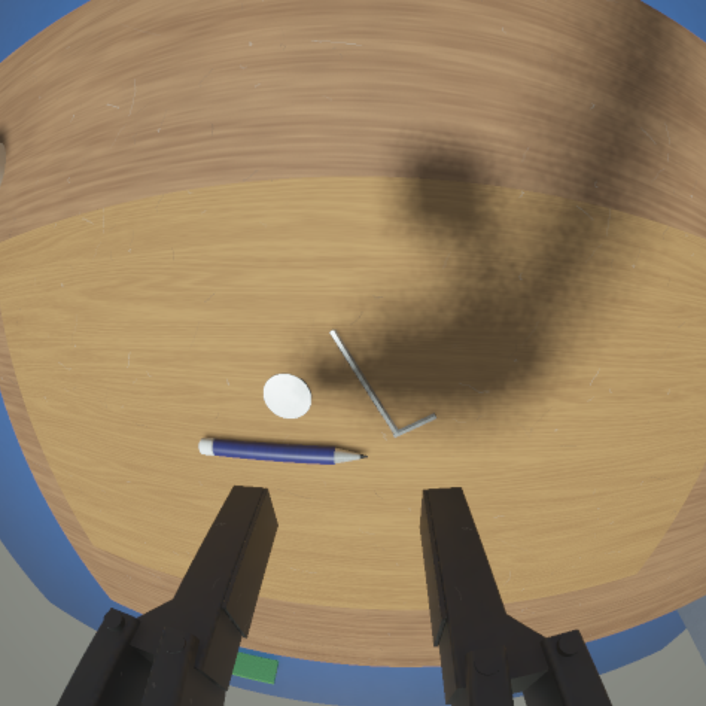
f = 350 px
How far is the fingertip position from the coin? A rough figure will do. ~9 centimetres
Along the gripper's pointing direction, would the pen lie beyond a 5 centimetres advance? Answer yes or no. Yes
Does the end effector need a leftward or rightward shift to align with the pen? Left
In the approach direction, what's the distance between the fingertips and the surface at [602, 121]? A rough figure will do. ~8 centimetres
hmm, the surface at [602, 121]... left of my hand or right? Right
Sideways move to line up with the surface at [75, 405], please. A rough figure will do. Left: 21 centimetres
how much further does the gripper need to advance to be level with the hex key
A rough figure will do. ~8 centimetres
